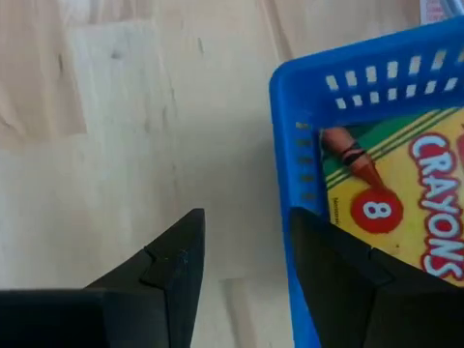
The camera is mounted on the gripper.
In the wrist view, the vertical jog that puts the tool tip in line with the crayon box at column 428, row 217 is two millimetres up.
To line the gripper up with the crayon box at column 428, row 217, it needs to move sixty-one millimetres right.
